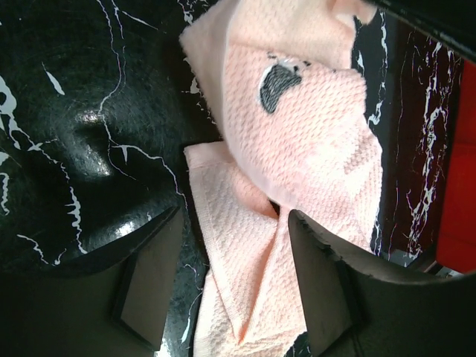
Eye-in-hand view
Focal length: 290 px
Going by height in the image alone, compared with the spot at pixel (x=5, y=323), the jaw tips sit higher.
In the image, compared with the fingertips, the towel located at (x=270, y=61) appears higher.
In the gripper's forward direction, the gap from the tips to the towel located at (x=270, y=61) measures 3.1 inches.
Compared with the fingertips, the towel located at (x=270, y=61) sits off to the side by 0.8 inches to the right.
